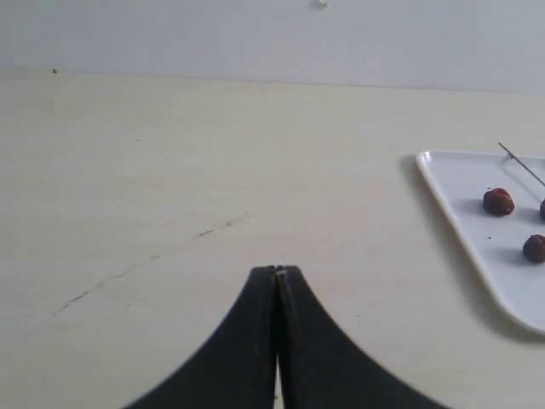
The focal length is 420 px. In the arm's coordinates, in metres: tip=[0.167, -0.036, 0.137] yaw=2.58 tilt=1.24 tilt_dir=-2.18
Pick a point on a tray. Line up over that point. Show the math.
Tray: pixel (460, 182)
Going straight down, the gripper lands: below the image
Offset right in the image ≈ 0.237 m
Offset up in the image ≈ 0.301 m
Image right, in the arm's axes = (cos(yaw), sin(yaw)) = (cos(2.58), sin(2.58)) = (-0.846, 0.533)
Image up, in the arm's axes = (-sin(yaw), cos(yaw)) = (-0.533, -0.846)
Move = offset right × image right + offset up × image up = 0.237 × (-0.846, 0.533) + 0.301 × (-0.533, -0.846) = (-0.361, -0.128) m
New position = tip + move = (0.167, -0.036) + (-0.361, -0.128) = (-0.194, -0.164) m
Length of the move = √((-0.361)² + (-0.128)²) = 0.383 m
Lined up before the move (within 0.02 m)? 0.383 ≥ 0.02, so no
